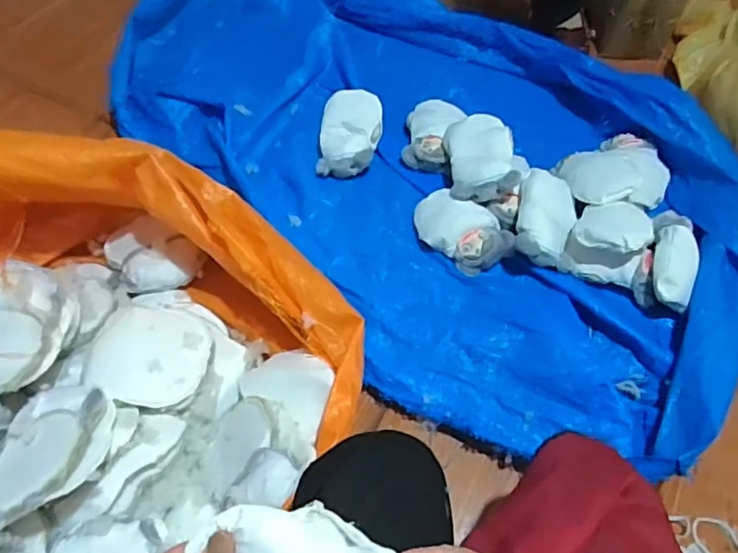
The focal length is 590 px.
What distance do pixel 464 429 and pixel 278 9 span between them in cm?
101.3

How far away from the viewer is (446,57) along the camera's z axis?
1243mm

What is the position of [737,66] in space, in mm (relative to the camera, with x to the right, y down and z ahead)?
(689, -393, 1050)

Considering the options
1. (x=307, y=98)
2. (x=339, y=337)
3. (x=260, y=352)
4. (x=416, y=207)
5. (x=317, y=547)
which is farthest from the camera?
(x=307, y=98)

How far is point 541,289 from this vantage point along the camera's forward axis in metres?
0.96

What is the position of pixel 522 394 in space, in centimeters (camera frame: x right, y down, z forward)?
(23.5, 18.1, 88.6)

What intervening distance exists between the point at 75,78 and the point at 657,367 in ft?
4.13

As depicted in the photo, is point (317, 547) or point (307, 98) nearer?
point (317, 547)

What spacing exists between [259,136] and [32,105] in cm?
48.4

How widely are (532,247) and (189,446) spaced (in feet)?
1.93

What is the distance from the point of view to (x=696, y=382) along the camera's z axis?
0.79m

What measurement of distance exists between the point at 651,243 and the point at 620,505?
21.81 inches

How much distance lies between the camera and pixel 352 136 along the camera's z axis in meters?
1.11

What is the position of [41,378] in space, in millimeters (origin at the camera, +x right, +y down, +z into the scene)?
(-435, 137, 820)

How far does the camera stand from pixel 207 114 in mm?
1172

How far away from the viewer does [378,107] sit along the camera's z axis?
1.12 m

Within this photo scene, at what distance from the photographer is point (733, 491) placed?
80.9 cm

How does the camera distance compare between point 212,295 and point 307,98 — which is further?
point 307,98

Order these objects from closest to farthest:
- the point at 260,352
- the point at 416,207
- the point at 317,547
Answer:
the point at 317,547 → the point at 260,352 → the point at 416,207

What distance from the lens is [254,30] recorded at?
1.32m

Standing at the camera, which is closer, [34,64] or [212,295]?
[212,295]

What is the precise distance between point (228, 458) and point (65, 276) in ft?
1.26

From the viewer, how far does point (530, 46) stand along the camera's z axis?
117.9 centimetres
